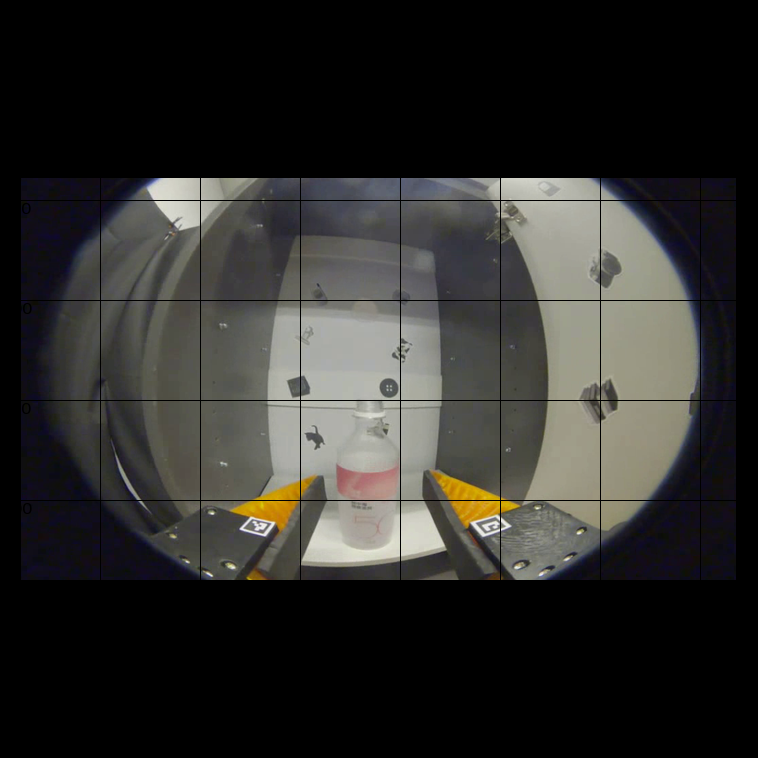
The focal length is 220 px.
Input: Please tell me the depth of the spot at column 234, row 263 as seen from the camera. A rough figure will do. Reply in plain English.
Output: That's 173 mm.
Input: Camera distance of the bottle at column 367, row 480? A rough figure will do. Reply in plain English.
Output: I'd estimate 176 mm.
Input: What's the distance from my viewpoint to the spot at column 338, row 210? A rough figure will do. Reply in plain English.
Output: The depth is 329 mm.
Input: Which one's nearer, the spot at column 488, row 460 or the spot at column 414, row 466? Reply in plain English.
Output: The spot at column 488, row 460, it seems.
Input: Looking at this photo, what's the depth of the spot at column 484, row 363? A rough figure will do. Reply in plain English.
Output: It's 339 mm away.
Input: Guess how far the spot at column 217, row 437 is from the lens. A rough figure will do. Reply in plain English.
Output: Around 181 mm.
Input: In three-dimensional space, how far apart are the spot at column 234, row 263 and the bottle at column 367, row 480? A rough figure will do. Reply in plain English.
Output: They're about 296 mm apart.
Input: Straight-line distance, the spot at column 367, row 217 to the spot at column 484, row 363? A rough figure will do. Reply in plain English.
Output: Estimated: 433 mm.
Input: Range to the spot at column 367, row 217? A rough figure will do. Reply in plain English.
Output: It's 359 mm away.
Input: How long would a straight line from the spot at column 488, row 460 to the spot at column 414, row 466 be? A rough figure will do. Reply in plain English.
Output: Around 201 mm, point to point.
